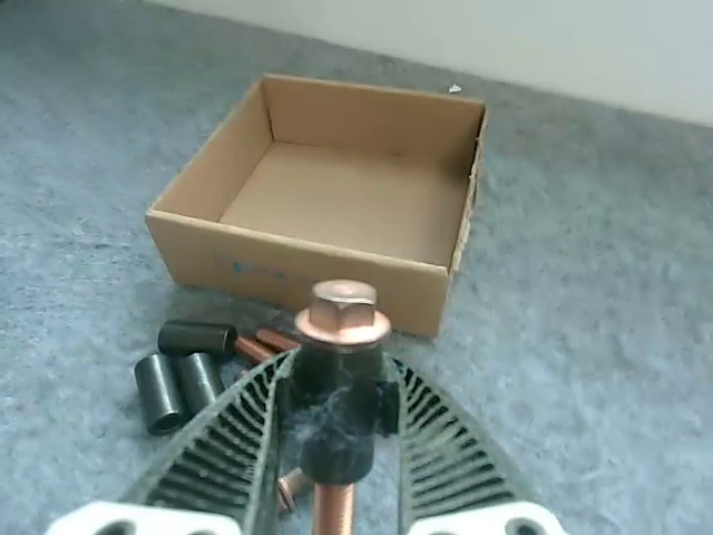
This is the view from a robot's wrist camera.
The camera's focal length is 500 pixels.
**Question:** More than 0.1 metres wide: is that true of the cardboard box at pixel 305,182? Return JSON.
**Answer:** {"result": true}

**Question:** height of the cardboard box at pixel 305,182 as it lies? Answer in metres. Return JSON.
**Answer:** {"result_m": 0.055}

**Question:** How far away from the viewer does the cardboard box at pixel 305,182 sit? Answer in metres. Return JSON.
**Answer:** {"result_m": 0.341}

